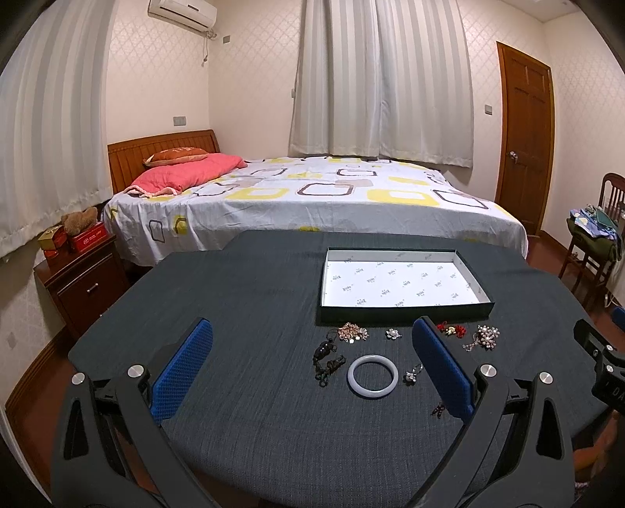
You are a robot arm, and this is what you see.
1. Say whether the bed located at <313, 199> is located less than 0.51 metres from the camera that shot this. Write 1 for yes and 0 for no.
0
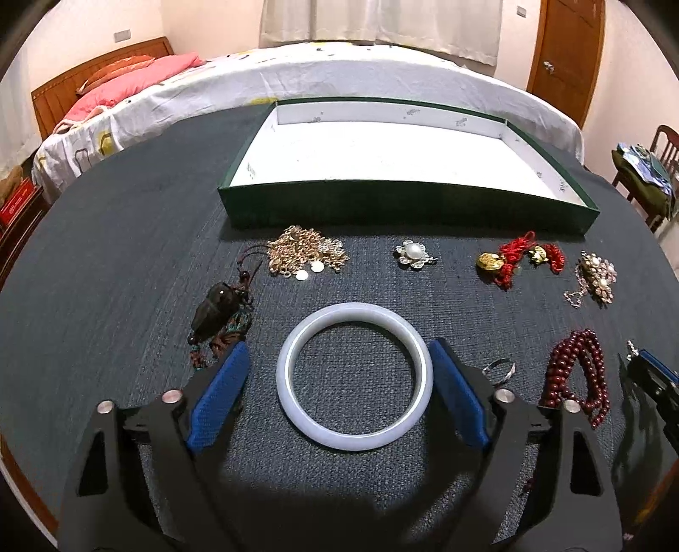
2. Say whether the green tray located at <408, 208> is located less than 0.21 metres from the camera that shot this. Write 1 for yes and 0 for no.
1
